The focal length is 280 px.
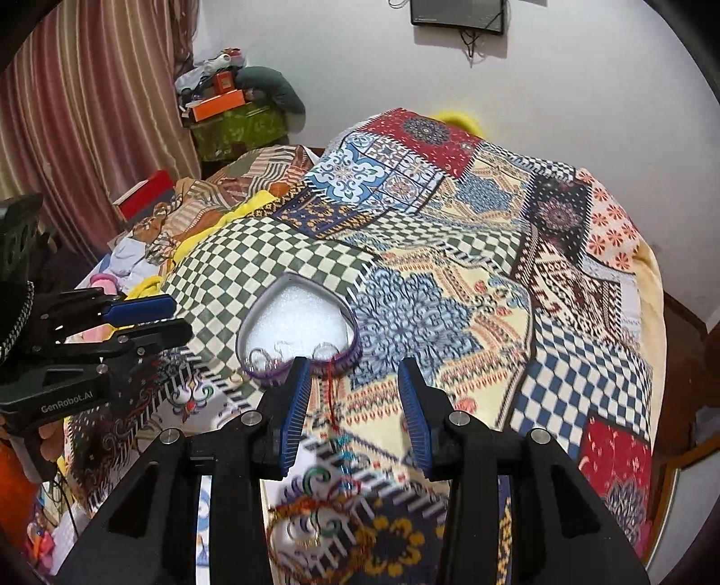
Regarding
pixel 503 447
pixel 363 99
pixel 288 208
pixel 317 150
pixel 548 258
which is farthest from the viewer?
pixel 363 99

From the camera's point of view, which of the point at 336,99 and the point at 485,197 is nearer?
the point at 485,197

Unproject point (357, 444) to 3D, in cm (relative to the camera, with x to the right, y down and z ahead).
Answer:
(0.4, 9.3, 15.9)

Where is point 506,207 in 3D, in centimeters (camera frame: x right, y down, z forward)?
(30.1, -17.5, 45.9)

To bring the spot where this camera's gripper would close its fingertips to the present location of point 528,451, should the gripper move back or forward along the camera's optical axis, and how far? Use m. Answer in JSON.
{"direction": "back", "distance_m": 0.070}

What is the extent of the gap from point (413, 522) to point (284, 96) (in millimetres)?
1732

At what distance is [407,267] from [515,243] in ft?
0.545

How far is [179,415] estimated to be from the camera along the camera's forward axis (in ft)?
0.637

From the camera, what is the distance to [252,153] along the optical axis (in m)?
1.006

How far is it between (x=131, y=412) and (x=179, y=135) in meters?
1.778

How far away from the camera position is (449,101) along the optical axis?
3.240 feet

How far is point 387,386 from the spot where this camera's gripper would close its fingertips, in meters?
0.073

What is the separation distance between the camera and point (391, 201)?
0.439 meters

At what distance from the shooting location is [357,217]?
0.395 metres

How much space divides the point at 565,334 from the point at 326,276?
0.257 meters

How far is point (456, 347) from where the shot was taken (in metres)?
0.211

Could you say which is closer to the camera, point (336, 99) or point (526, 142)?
point (526, 142)

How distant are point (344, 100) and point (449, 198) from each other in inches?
46.87

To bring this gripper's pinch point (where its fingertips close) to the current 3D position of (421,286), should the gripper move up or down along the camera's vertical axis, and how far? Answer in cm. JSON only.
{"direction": "up", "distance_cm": 4.8}

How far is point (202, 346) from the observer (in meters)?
0.242

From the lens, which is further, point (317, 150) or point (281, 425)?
point (317, 150)

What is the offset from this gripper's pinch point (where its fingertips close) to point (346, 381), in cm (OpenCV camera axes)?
(-0.4, 3.0, 8.6)

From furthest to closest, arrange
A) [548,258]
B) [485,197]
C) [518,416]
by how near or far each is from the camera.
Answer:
[485,197] > [548,258] > [518,416]

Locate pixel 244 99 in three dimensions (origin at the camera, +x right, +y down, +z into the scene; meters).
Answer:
(-0.565, -1.050, 1.117)

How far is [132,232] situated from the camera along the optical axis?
0.699 meters

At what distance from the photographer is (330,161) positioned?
45.5cm

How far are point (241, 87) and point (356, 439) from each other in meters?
1.615
